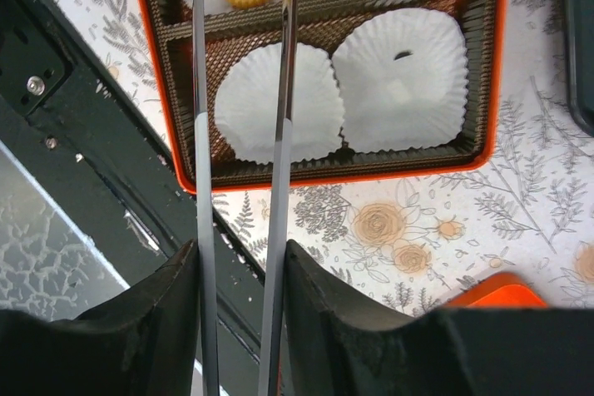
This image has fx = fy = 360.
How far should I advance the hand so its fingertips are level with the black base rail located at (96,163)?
15.3 centimetres
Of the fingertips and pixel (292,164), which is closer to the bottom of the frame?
the fingertips
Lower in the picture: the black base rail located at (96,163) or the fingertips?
the fingertips
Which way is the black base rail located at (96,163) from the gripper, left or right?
left
